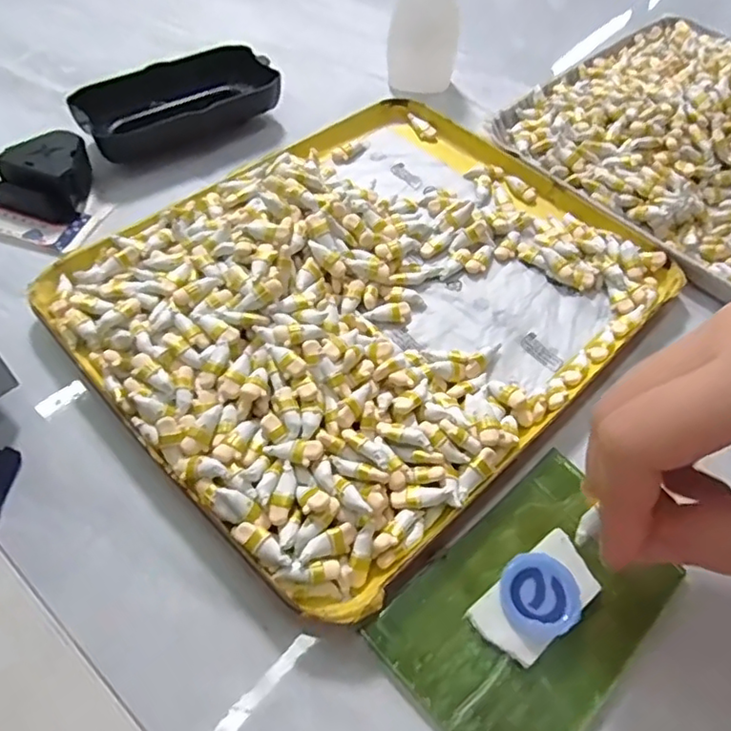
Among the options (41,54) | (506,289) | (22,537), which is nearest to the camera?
(22,537)

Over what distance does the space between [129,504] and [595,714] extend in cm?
17.4

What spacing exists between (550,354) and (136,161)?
0.242 metres

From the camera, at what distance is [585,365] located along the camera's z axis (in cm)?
26.3

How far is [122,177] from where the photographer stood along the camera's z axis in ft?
1.062

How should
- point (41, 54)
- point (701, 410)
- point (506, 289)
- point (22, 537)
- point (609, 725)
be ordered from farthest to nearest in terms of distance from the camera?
point (41, 54)
point (506, 289)
point (22, 537)
point (609, 725)
point (701, 410)

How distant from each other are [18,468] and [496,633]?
0.600 feet

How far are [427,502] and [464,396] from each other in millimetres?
53

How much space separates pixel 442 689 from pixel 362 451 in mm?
81

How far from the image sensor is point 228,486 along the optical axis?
213 mm

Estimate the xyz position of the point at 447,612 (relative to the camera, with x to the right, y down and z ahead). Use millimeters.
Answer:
(28, 84, 205)

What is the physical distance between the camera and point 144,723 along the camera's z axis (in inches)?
7.22

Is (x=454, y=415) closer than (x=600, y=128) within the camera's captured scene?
Yes

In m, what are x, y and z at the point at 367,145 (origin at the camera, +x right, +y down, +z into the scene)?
(0.001, -0.128, 0.349)

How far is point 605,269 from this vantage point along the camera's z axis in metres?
0.293

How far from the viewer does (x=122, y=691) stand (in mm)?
189

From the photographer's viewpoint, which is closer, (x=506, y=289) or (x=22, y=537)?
(x=22, y=537)

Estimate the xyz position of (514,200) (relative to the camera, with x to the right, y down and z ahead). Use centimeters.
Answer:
(8.2, -9.0, 33.0)

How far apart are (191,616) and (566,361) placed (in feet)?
0.604

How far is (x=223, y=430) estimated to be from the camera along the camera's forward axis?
0.228 m

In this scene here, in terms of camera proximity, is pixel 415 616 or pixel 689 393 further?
pixel 415 616

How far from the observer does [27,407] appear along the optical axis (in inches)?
9.49

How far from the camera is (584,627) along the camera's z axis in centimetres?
20.4
